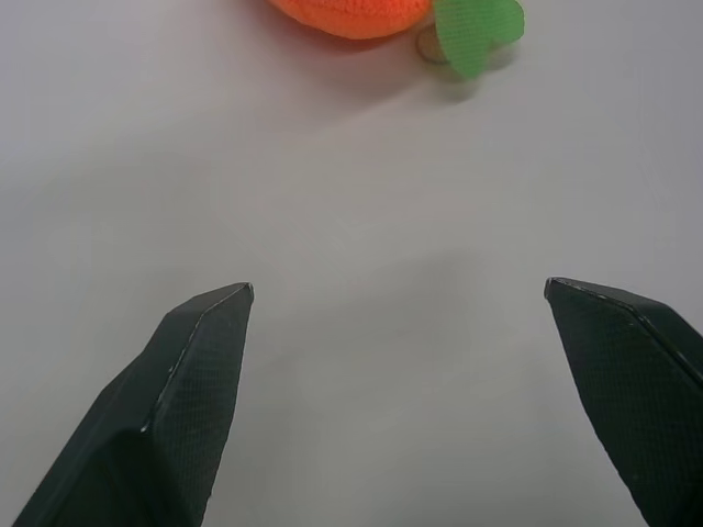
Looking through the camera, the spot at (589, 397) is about 0.08 metres away.
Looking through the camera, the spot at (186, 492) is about 0.06 metres away.
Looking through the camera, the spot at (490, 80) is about 0.16 metres away.
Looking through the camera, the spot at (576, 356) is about 0.09 metres away.
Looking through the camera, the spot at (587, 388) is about 0.08 metres away.
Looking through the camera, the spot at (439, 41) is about 0.15 metres away.
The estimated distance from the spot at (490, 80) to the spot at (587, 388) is 0.12 metres.
